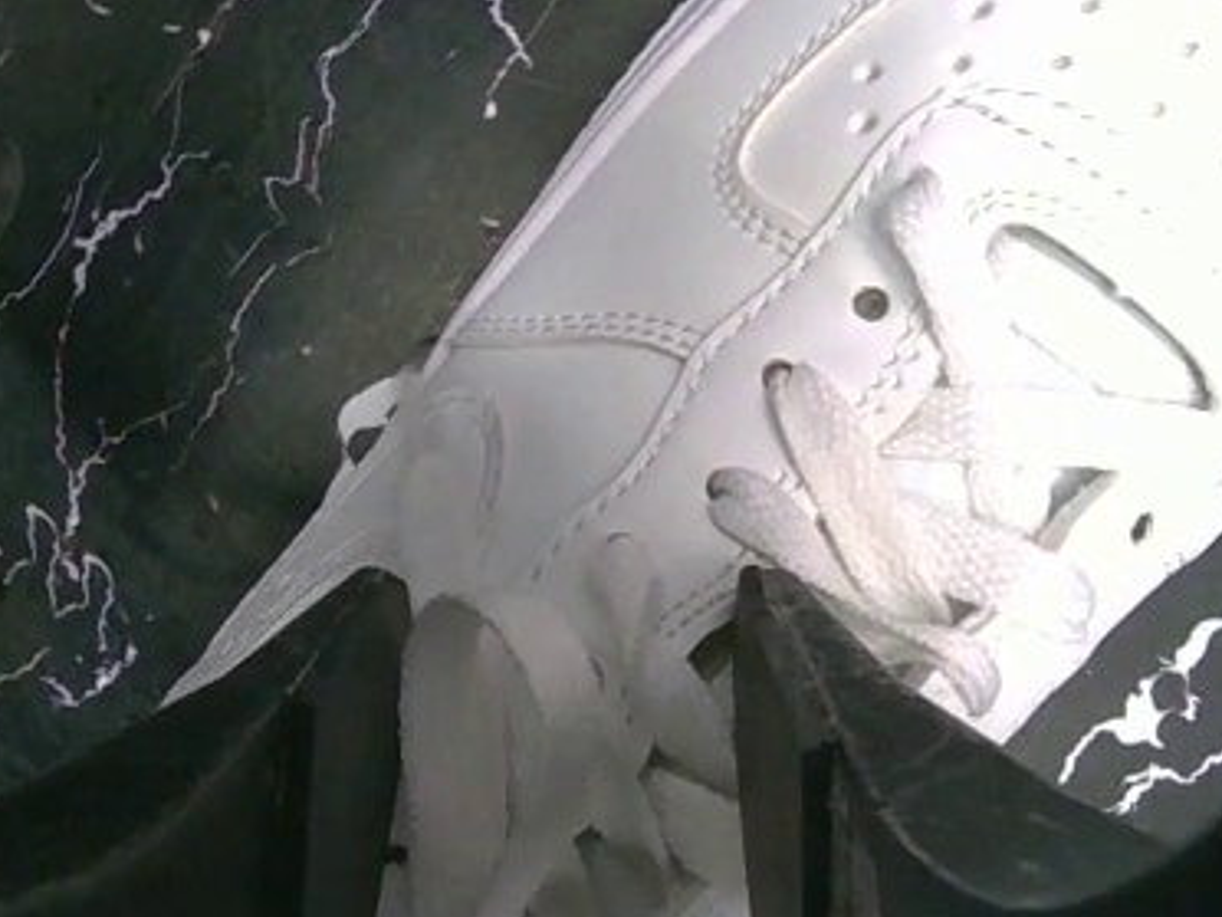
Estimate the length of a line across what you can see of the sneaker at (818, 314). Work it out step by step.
Physical size ≈ 8.5 cm
Edges: (605, 108), (1125, 610)
Size in the image = sqrt((1125 - 605)^2 + (610 - 108)^2) = 723 px
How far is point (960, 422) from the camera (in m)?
0.15
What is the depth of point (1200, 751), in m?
0.24
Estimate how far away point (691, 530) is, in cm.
15.1
